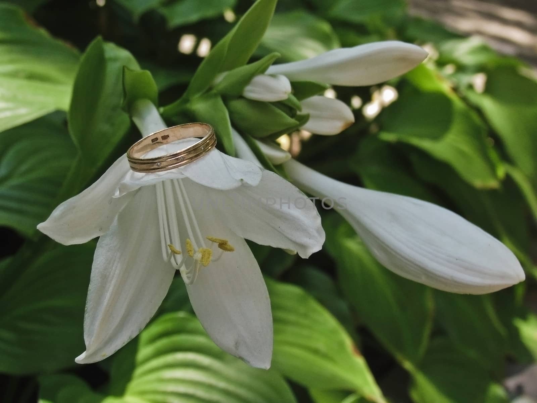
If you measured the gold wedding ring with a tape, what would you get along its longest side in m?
I make the gold wedding ring about 0.020 m.

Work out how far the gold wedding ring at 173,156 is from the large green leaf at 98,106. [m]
I'd say 0.054 m.

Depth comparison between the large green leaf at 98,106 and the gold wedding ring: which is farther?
The farther one is the large green leaf.

